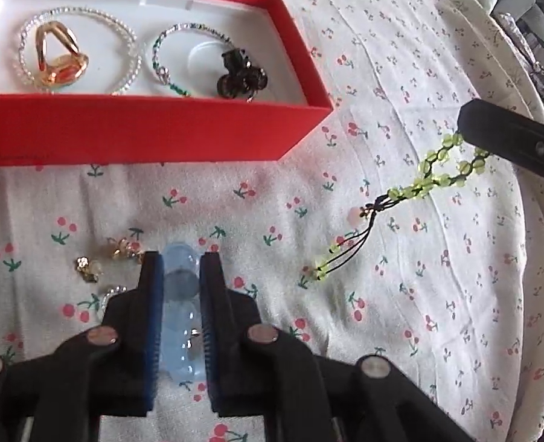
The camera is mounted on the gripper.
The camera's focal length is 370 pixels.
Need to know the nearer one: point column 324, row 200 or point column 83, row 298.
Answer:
Point column 83, row 298, by the look of it.
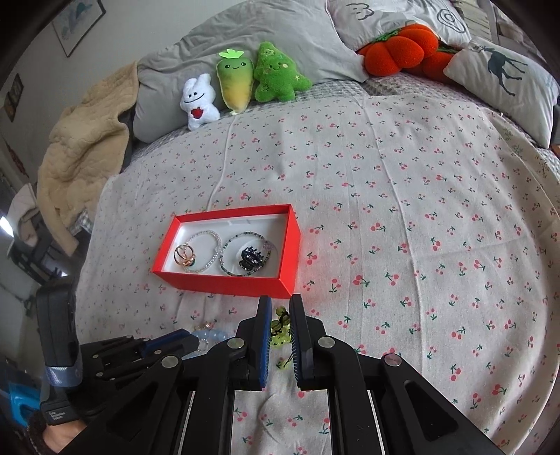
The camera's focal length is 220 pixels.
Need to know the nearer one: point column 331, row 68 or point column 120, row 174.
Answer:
Point column 331, row 68, by the look of it.
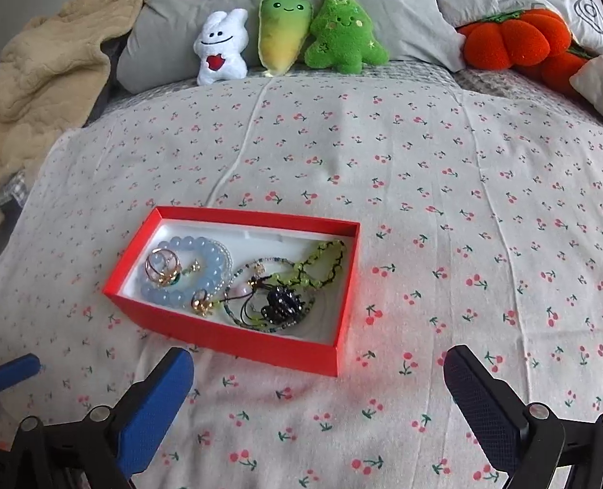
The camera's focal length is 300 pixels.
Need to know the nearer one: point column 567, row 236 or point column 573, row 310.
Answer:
Point column 573, row 310, by the look of it.
